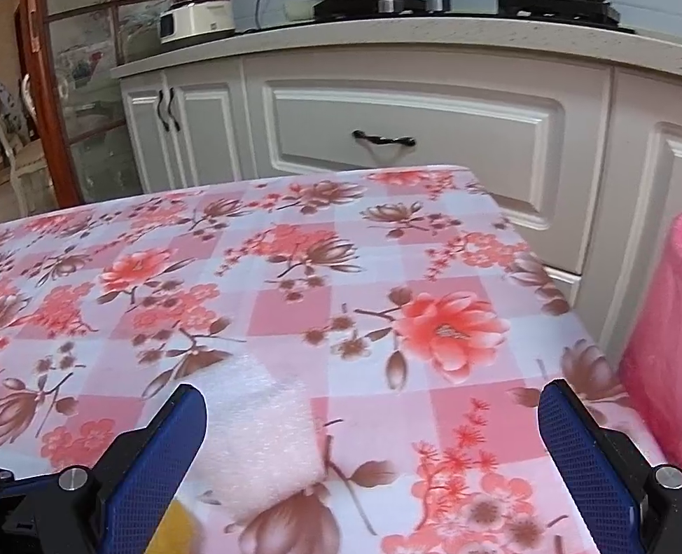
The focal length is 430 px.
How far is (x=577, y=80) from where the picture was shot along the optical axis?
1.507 ft

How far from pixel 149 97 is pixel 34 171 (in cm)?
166.4

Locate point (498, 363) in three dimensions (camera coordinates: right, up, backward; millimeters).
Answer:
(94, -52, -244)

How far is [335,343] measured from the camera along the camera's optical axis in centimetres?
27.3

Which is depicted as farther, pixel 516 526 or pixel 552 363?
pixel 552 363

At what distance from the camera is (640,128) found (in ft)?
1.420

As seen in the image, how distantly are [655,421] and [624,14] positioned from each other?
40.15 inches

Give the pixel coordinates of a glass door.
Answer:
[82,58]

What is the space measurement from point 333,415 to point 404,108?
0.567m

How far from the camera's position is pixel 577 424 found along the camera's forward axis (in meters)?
0.086

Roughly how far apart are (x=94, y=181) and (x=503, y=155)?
1.563m

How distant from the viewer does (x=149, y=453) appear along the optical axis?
0.082m

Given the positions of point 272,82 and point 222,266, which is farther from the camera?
point 272,82

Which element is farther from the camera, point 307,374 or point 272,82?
point 272,82

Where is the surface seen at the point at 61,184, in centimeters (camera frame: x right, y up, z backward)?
(-105.1, 33.8, -134.8)

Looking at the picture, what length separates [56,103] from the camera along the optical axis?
1.230 meters

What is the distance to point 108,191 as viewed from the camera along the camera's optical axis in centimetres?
159.1

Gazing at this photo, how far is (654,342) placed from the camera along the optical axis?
207mm
